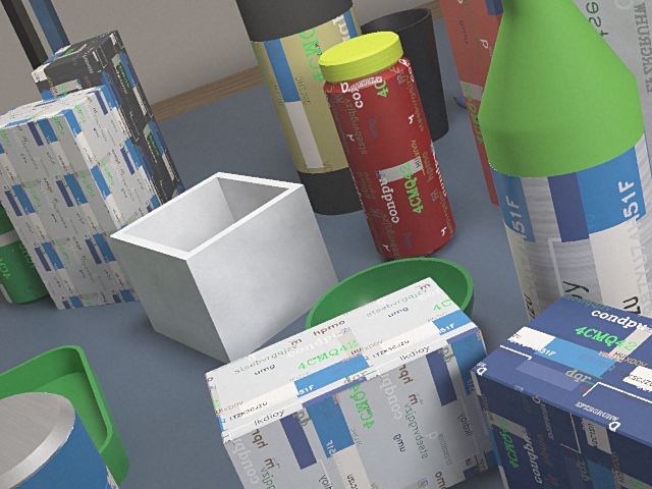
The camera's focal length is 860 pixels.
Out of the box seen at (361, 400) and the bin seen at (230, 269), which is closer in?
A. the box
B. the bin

A.

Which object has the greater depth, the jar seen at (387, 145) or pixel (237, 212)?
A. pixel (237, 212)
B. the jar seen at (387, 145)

A.

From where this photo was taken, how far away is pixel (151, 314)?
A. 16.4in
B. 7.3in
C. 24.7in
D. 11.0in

C.

